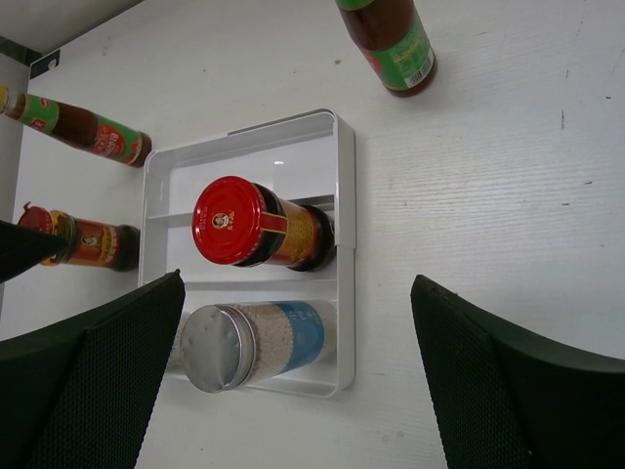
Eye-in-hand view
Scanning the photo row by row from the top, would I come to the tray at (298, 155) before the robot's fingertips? Yes
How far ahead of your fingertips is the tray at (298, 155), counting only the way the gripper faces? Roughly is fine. 25 cm
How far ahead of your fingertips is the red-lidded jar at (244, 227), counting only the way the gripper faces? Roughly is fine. 10 cm
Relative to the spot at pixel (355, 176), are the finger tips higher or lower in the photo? Lower
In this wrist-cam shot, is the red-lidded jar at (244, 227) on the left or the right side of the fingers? Left
